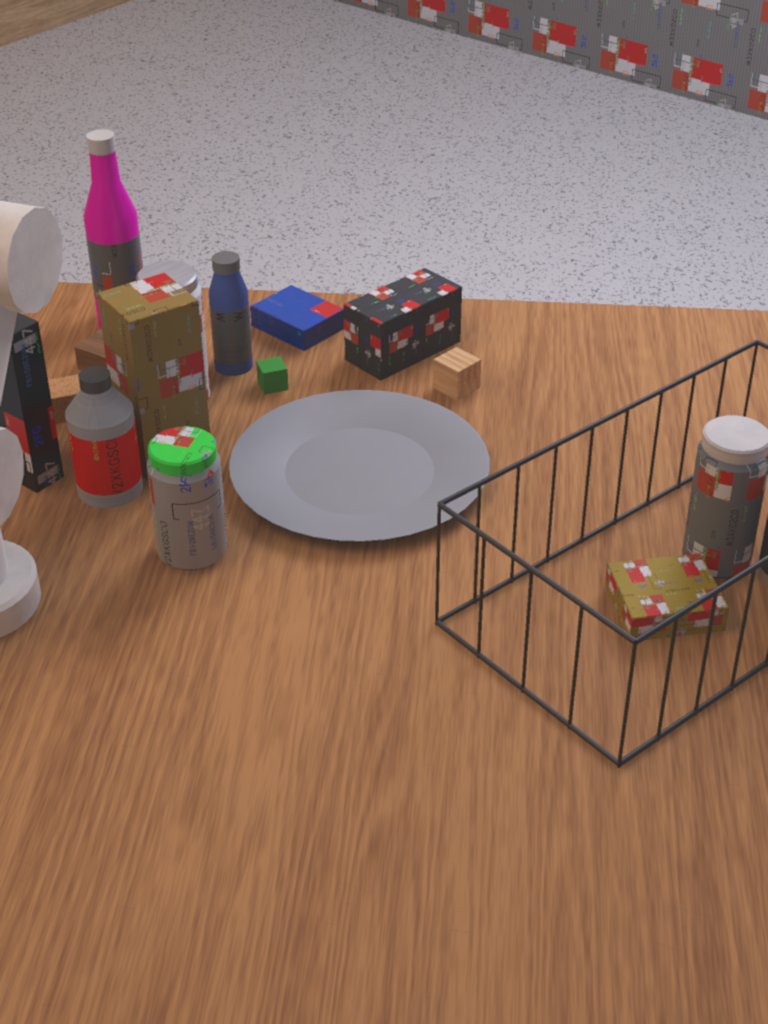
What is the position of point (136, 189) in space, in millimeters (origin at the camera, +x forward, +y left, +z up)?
(3598, 600, 782)

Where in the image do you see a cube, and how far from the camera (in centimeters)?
(272, 375), 160.8 centimeters

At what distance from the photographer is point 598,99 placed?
13.246 ft

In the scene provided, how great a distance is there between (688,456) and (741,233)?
203.0cm

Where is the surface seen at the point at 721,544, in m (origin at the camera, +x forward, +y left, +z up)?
(1.338, -0.304, -0.029)

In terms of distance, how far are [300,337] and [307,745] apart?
24.29 inches

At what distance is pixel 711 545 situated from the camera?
1.34m

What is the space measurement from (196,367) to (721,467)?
513 millimetres

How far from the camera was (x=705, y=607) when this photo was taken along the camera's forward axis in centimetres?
129.3

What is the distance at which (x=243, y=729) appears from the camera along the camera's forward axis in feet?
3.99

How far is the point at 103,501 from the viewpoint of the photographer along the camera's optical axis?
1453 millimetres

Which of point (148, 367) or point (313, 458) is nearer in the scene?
point (148, 367)

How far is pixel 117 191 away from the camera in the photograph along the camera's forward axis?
163.3 centimetres

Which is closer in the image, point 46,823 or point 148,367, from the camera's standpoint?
point 46,823

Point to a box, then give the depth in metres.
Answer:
[297, 317], 1.697 metres

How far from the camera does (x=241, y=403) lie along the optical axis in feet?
5.27

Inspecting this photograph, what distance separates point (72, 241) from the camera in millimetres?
3382

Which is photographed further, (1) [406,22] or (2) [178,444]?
(1) [406,22]

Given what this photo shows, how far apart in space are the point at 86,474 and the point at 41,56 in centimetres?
322.6
